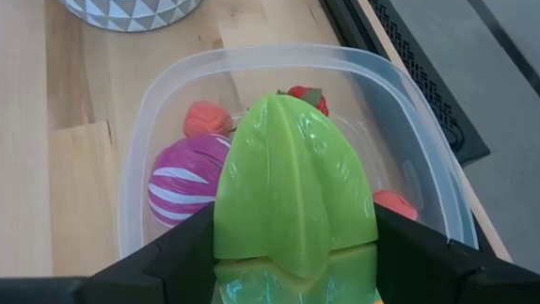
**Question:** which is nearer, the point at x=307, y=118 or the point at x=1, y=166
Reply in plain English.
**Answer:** the point at x=307, y=118

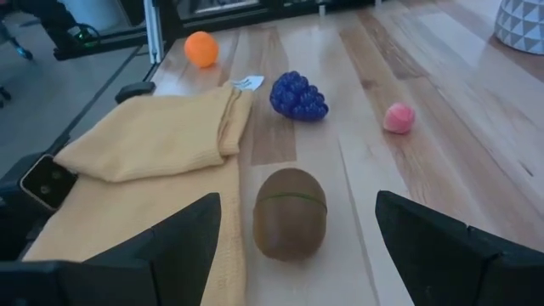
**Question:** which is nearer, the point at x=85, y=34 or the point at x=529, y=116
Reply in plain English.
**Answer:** the point at x=529, y=116

